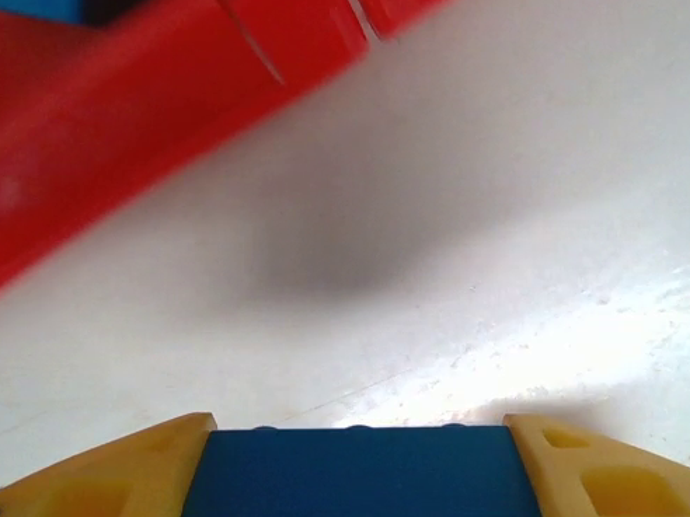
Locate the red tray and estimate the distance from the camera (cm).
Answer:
(87, 104), 8.0 cm

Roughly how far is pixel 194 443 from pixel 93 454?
0.045 ft

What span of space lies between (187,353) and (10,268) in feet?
0.165

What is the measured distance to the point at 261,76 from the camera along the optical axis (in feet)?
0.287

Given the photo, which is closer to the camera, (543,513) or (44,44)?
(543,513)

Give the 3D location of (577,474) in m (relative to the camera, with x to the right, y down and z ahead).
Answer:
(0.029, 0.027, 0.070)

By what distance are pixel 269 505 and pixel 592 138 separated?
101 mm

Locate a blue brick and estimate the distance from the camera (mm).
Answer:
(359, 502), 69 mm

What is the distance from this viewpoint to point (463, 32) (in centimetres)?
11.6

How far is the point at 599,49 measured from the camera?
11.6cm

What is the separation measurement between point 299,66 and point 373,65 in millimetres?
36

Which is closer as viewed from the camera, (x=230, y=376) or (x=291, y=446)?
(x=291, y=446)

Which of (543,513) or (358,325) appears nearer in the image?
(543,513)

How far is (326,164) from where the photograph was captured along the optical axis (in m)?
0.126

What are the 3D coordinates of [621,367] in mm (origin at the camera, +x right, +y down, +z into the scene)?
(70, 28, 138)

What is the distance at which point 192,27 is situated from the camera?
7.6cm

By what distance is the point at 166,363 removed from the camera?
0.144m

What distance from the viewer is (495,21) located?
11.5 cm

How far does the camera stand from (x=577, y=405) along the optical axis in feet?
0.465
